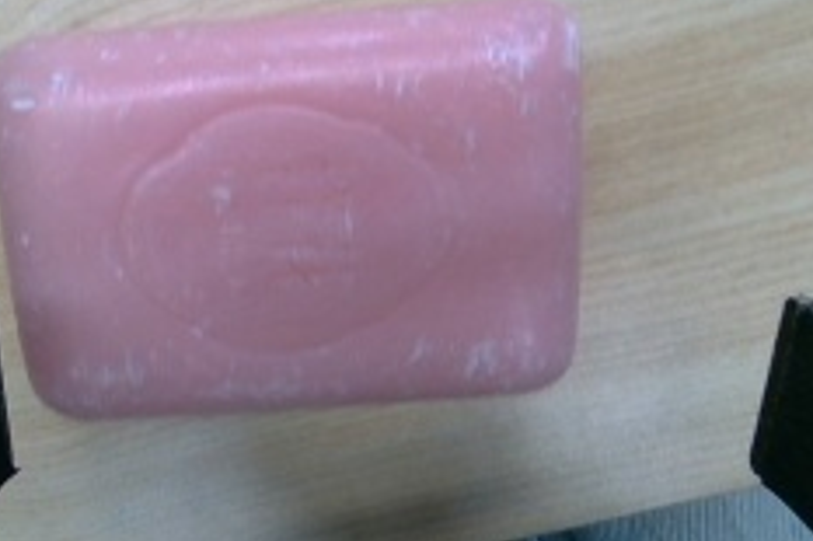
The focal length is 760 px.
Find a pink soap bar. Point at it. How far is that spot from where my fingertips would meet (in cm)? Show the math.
Where the fingertips would meet: at (368, 324), depth ≈ 11.2 cm
Pink soap bar: at (291, 183), depth ≈ 9.4 cm
Forward = object depth - fingertip depth = 9.4 - 11.2 = -1.8 cm
Right of the fingertips ≈ -1.1 cm
Down from the fingertips ≈ -1.8 cm
Distance = √(forward² + right² + down²) = √((-1.8)² + (-1.1)² + (-1.8)²) = 2.8 cm
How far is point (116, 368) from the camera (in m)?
0.102
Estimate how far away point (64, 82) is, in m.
0.093
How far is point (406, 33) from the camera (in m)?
0.091
